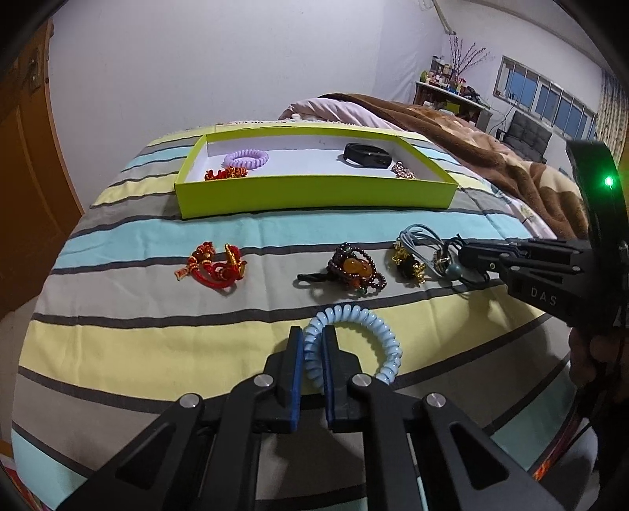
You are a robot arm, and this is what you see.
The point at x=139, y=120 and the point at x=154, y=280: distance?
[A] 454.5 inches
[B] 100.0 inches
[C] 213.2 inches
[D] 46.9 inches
[D] 46.9 inches
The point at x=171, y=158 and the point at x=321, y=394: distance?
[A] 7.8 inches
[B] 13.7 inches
[B] 13.7 inches
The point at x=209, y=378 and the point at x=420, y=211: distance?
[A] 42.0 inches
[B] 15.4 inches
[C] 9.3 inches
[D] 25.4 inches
[C] 9.3 inches
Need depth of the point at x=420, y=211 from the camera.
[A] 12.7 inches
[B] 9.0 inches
[B] 9.0 inches
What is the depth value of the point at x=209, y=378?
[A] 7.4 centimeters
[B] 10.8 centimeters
[B] 10.8 centimeters
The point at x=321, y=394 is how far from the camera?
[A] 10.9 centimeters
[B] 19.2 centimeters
[A] 10.9 centimeters
